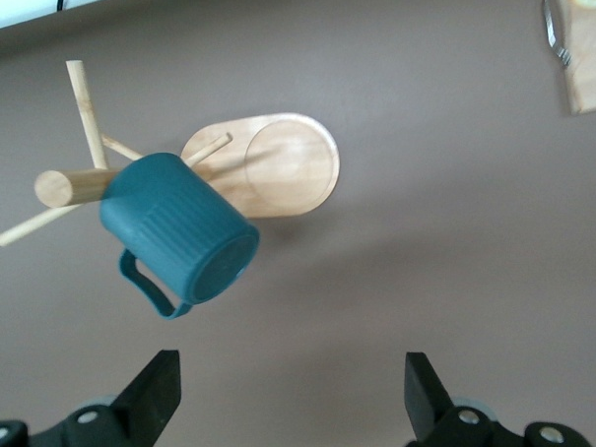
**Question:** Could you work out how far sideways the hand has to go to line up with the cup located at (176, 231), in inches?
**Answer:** 3 inches left

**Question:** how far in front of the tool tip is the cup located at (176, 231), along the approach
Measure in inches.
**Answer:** approximately 4 inches

